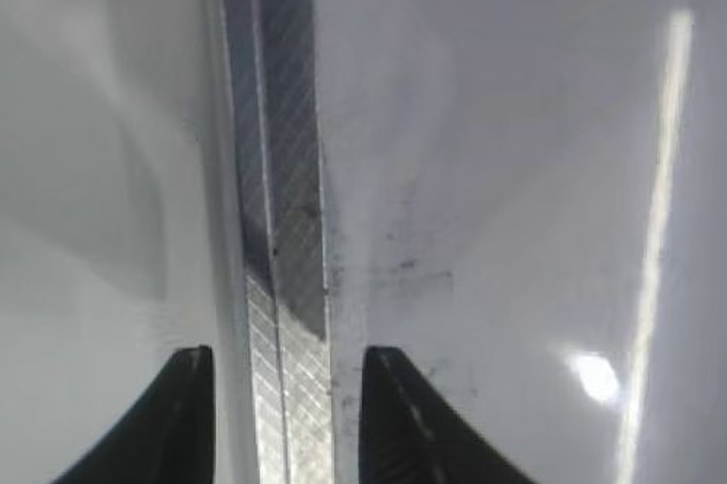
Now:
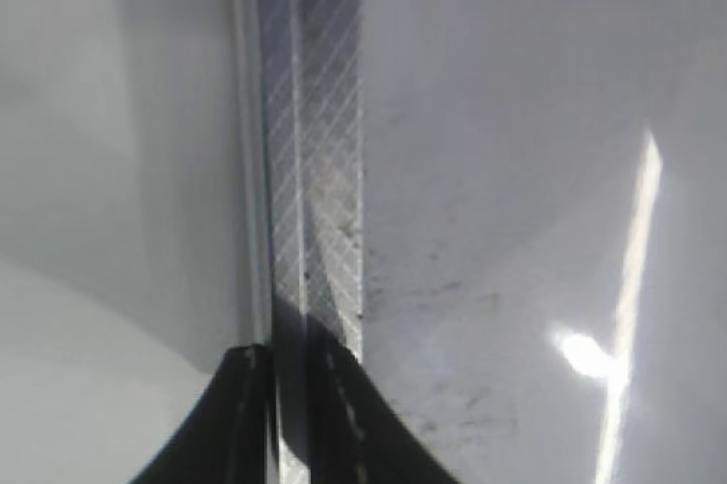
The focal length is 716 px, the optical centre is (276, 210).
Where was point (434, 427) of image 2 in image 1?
hidden
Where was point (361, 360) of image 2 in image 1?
[328, 333]
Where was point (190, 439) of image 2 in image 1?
on the gripper
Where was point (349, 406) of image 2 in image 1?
on the gripper
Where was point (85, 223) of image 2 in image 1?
[80, 208]
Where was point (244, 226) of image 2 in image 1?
[221, 211]
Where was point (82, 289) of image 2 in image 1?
[78, 267]
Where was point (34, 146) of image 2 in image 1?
[36, 138]
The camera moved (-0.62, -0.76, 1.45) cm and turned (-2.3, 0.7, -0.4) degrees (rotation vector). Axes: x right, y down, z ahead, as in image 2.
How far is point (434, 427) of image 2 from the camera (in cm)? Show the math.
Match in image 1: hidden, so can't triangulate
Depth ≈ 13.0 cm
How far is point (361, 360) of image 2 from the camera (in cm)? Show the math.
Match in image 1: (328, 333)
Lens distortion: small
With the camera's turn undone = (328, 333) rotated by (2.3, -0.7, 0.4) degrees = (318, 304)
Parallax in y = 304 − 360 = -56 px
Pixels from centre = 304 − 210 = 94 px
Depth = (focal length × move down − pixels from centre × move ahead) / parallax = (716 × (-0.76) − 94 × 1.45) / (-56) = (-544.16 − 136.3) / (-56) = -680.46 / (-56) = 12.2 cm
